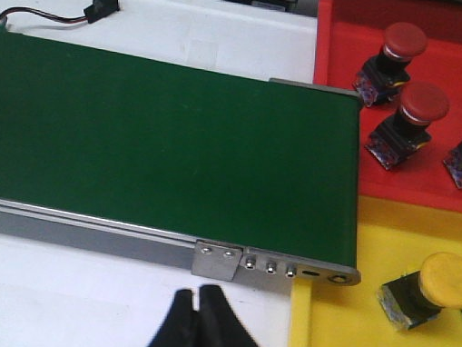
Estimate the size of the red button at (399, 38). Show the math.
Actual span ≈ 3.7 cm
Endpoints: (384, 34), (426, 45)
Span in the image = √((426 - 384)² + (45 - 34)²) = 43 px
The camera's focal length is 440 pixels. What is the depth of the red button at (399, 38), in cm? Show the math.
Distance from the camera = focal length × actual span / span in the image = 440 × 3.7 / 43 = 37.9 cm
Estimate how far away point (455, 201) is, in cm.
36.9
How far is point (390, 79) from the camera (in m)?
0.416
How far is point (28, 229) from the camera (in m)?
0.377
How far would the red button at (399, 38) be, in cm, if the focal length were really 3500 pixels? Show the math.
Distance from the camera = focal length × actual span / span in the image = 3500 × 3.7 / 43 = 301.2 cm
